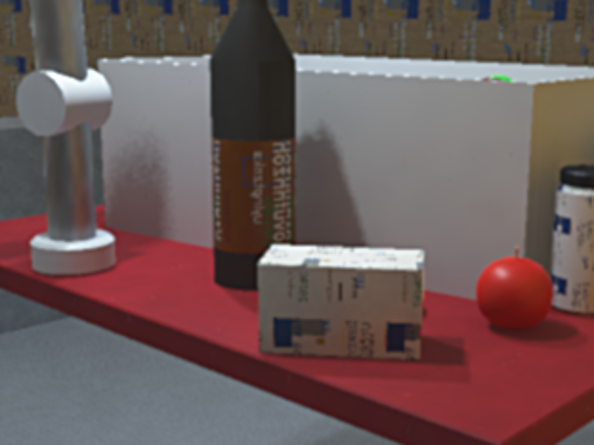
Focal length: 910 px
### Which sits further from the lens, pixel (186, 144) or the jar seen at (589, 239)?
Pixel (186, 144).

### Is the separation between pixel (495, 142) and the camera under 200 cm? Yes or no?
Yes.

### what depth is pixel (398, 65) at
138 cm.

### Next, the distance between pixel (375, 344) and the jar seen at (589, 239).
24 cm.

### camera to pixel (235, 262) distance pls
94 cm.

